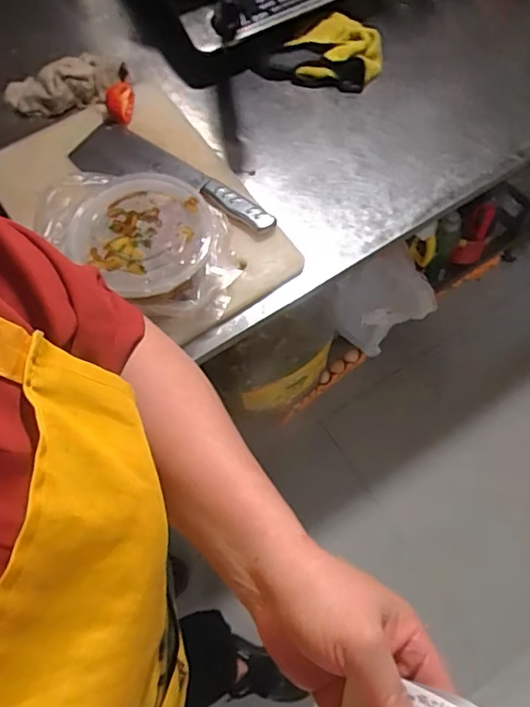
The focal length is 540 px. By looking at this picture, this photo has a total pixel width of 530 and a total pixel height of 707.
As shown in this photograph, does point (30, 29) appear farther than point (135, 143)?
Yes

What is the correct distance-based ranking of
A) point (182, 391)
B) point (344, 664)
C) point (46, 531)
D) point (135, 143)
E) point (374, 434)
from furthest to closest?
point (374, 434), point (135, 143), point (182, 391), point (344, 664), point (46, 531)

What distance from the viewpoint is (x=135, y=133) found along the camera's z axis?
766mm

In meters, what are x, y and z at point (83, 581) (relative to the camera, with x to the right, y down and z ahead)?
(-0.082, 0.103, 0.243)

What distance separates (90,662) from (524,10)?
1082 millimetres

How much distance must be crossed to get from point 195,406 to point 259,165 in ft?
1.596

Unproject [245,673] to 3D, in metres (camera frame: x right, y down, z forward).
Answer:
(-0.039, 0.654, 1.101)

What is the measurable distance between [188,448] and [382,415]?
1372 millimetres

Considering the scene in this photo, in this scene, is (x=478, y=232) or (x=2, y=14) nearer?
(x=2, y=14)

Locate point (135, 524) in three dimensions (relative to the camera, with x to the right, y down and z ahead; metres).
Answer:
(-0.065, 0.086, 0.272)

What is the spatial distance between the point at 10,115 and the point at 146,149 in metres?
0.225

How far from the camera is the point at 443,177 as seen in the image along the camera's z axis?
29.27 inches

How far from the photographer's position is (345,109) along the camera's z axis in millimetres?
796

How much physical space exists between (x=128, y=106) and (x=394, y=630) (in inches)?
28.41

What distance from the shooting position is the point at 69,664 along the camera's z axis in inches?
9.24

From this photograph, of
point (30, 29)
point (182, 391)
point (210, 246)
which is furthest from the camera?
point (30, 29)

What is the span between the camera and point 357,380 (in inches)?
65.00

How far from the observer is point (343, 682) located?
293 millimetres

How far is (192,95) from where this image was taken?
81.1cm

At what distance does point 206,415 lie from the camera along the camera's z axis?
0.366 metres

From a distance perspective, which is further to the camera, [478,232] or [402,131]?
[478,232]

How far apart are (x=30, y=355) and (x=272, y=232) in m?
0.472

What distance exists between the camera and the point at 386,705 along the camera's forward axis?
0.860 feet
